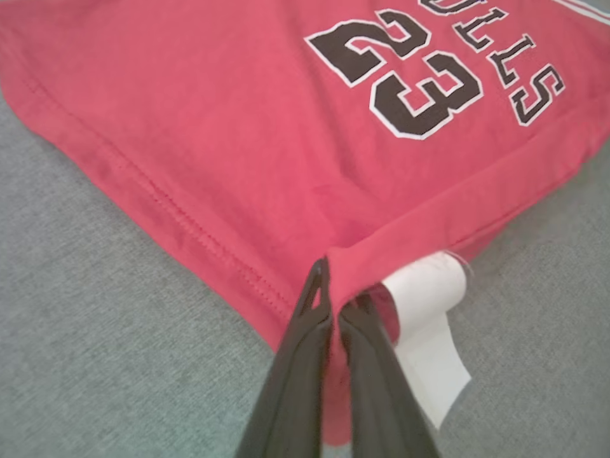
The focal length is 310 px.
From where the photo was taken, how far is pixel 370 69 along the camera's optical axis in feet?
0.59

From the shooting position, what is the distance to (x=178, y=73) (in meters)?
0.17

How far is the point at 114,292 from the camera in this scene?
0.418 feet

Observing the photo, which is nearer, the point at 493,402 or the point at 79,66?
the point at 493,402

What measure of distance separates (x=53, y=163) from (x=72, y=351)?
8.4 cm

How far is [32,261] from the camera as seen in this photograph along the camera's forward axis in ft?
0.42

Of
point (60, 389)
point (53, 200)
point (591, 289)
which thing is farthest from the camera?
point (591, 289)

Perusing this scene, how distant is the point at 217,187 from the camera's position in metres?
0.14

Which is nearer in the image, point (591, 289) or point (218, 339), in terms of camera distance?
point (218, 339)

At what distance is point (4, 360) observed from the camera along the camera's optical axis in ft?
0.38

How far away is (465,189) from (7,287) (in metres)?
0.19

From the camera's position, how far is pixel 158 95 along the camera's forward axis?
160 mm

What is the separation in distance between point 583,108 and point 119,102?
281mm

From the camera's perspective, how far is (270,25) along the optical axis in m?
0.18

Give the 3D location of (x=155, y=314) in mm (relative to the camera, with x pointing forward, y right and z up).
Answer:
(126, -59, -34)

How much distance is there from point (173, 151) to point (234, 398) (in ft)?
0.36

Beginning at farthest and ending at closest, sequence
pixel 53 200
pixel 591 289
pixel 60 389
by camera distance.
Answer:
1. pixel 591 289
2. pixel 53 200
3. pixel 60 389

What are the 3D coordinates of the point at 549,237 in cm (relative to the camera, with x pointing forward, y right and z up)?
(16.3, 14.0, -0.5)

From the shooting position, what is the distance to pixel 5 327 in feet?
0.39

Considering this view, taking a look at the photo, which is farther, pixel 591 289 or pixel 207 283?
pixel 591 289

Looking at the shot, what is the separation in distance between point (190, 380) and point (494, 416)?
0.14 metres

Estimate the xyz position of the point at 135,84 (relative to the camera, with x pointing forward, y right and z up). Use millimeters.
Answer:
(161, -83, 71)

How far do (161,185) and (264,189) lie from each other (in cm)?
4.4
